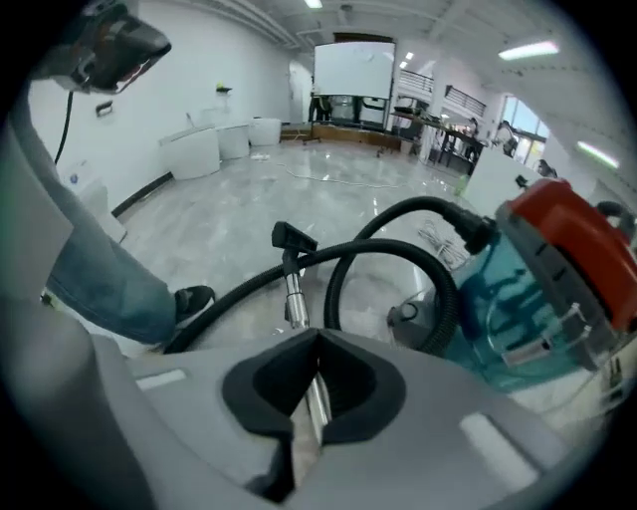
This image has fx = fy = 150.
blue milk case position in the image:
blue milk case not visible
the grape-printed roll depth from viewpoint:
not in the image
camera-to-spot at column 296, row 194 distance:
0.830 m
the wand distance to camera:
0.247 m
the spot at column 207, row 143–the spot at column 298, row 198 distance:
1.205 m
